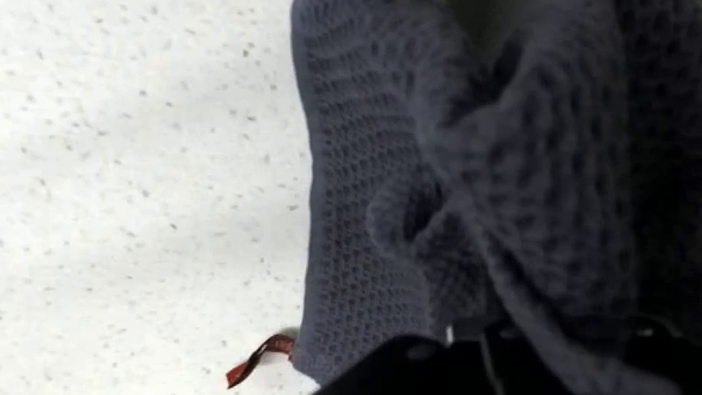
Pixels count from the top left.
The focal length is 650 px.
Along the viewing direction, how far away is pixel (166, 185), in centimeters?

It's roughly 26.4 cm from the lens.

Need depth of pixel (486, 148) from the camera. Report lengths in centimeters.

I'd say 11.0 cm.

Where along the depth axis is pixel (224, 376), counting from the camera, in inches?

About 12.1 in.

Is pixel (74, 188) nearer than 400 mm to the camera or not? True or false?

true

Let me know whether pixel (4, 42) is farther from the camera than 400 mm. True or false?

false

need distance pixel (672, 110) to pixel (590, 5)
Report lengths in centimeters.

3.1 cm

